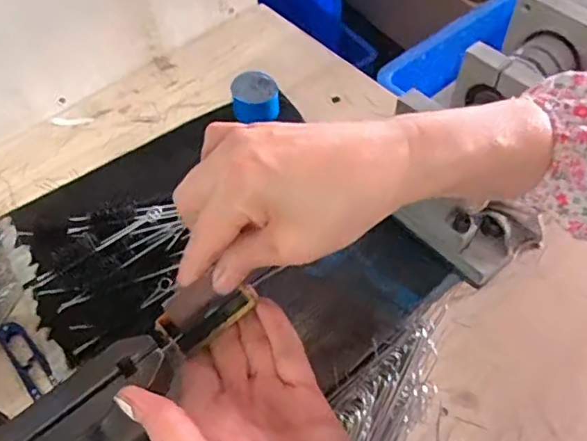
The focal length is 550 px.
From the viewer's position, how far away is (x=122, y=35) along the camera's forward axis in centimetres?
61.0

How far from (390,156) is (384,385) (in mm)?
230

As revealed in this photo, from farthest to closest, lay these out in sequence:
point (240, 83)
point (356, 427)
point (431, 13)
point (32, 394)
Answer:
point (431, 13) → point (240, 83) → point (32, 394) → point (356, 427)

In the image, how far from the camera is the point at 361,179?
254mm

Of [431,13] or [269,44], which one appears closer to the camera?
[269,44]

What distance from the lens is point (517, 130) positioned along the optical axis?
0.27 metres

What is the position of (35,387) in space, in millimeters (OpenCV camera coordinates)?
(-211, 137, 444)

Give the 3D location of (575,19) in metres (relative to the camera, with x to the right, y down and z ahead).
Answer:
(0.199, -0.142, 0.398)

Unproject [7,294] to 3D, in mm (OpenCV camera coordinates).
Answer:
(-253, 65, 476)

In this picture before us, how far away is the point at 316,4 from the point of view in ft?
4.36

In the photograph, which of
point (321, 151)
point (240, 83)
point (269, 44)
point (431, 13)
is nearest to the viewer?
point (321, 151)

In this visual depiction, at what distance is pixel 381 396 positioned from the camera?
1.368 ft

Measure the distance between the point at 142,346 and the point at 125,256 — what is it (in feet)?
0.60

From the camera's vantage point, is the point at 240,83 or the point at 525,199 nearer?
the point at 525,199

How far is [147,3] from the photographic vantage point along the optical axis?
0.61 m

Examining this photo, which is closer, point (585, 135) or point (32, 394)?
point (585, 135)

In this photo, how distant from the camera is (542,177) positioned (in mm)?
287

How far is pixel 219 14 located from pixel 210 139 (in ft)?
1.48

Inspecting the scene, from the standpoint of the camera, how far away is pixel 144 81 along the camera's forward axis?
653 mm

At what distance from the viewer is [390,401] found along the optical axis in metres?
0.42

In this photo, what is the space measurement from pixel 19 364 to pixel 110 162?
0.735ft

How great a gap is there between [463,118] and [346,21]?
3.902ft

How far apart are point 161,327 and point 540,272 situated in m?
0.35
